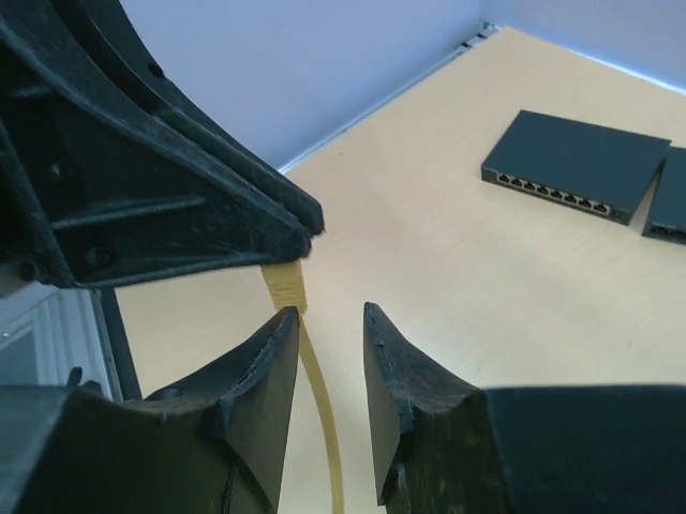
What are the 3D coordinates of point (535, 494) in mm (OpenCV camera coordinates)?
(14, 17, 30)

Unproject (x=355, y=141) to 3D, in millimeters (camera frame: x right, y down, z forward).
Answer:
(14, -168, 600)

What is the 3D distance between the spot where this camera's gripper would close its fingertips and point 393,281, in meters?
0.313

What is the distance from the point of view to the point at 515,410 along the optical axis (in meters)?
0.034

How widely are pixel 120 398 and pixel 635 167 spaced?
1.969 ft

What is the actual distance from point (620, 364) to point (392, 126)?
1.319ft

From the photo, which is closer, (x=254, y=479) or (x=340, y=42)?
(x=254, y=479)

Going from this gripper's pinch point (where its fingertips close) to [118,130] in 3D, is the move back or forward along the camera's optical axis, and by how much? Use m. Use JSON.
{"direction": "back", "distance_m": 0.030}

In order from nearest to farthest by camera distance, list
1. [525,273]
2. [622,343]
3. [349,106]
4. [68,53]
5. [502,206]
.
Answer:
1. [68,53]
2. [622,343]
3. [525,273]
4. [502,206]
5. [349,106]

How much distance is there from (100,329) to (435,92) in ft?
1.834

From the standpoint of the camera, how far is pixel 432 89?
612 mm

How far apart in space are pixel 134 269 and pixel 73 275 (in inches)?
0.71

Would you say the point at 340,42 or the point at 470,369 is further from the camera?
the point at 340,42

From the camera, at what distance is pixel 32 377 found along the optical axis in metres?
0.536

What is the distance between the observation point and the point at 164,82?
14.0cm

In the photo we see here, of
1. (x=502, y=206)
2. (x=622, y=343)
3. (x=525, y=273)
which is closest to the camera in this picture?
(x=622, y=343)

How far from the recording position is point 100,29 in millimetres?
126

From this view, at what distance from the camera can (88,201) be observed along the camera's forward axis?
134 mm

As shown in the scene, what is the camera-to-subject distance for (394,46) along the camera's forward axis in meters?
0.639

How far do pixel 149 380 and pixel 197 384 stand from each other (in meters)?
0.457

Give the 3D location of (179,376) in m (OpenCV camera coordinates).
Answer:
(-0.185, 0.130, 0.470)

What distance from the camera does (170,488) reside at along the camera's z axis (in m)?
0.051

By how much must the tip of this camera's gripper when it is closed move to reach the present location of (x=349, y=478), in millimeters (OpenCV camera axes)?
(9, 168, 213)

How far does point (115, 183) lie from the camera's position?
133 mm

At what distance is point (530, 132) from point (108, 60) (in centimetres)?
46.2

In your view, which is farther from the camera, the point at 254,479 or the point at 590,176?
the point at 590,176

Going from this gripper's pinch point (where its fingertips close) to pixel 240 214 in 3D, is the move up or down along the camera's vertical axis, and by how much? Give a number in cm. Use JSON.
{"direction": "up", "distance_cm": 3.4}
